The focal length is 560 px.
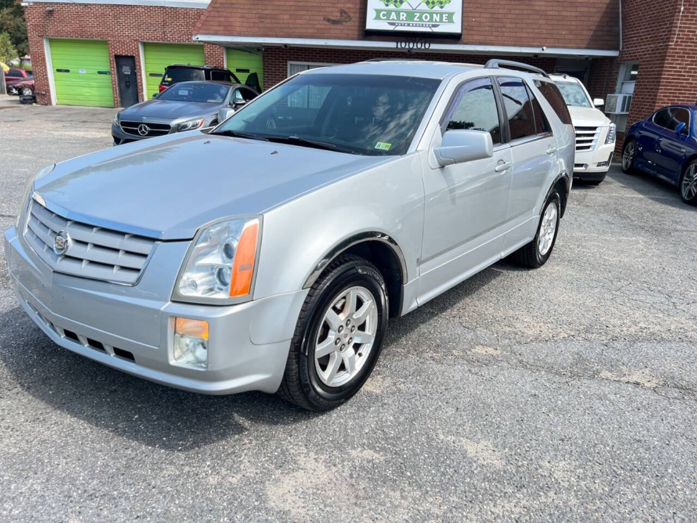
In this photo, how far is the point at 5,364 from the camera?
328cm

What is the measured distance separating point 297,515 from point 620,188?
999cm

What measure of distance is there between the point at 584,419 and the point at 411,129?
1961 millimetres

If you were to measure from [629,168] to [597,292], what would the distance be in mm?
8178

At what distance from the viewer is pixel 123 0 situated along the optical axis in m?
22.6

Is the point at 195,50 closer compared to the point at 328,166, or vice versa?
the point at 328,166

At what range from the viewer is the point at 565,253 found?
20.6ft

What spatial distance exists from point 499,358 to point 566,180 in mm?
2673

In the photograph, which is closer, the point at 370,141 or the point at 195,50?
the point at 370,141

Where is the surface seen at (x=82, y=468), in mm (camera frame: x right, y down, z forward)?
(-1181, 920, 2504)

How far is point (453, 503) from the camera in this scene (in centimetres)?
244

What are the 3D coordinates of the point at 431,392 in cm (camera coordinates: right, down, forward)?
(49, 77, 330)

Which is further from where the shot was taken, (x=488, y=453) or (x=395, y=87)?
(x=395, y=87)

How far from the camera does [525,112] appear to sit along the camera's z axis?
482 cm

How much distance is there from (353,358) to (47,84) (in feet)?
86.3

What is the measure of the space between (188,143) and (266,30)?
1272 centimetres

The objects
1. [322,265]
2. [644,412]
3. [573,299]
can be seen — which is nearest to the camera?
[322,265]

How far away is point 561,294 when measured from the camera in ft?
16.4

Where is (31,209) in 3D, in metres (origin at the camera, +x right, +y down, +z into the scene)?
(-1.74, -0.29, 3.10)

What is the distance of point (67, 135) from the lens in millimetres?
14750

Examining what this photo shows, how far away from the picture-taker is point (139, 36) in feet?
75.5

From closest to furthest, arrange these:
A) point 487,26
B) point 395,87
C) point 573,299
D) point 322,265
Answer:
point 322,265, point 395,87, point 573,299, point 487,26

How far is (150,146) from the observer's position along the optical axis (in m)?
3.71
